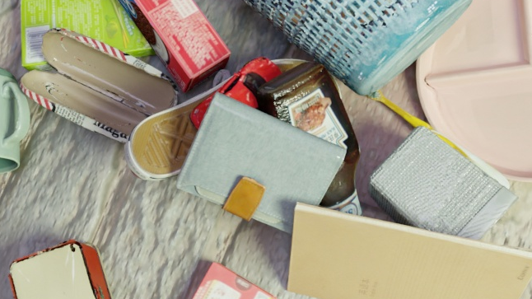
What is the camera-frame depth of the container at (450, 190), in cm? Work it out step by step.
Edge pixels: (388, 157), (487, 231)
True size across the line of sight ~ 12.1 cm
Size in the image = sqrt((487 - 388)**2 + (231 - 157)**2) = 124 px
Focal length ~ 760 px
Depth = focal length * true size / size in the image = 760 * 12.1 / 124 = 74.2 cm
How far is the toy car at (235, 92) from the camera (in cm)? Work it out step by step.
Edge pixels: (196, 128), (273, 62)
True size across the line of sight ~ 9.8 cm
Size in the image = sqrt((273 - 196)**2 + (128 - 62)**2) = 101 px
Depth = focal length * true size / size in the image = 760 * 9.8 / 101 = 73.7 cm
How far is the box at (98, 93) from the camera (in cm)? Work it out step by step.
Edge pixels: (42, 39), (176, 101)
True size across the line of sight ~ 15.8 cm
Size in the image = sqrt((176 - 42)**2 + (101 - 39)**2) = 148 px
Depth = focal length * true size / size in the image = 760 * 15.8 / 148 = 81.1 cm
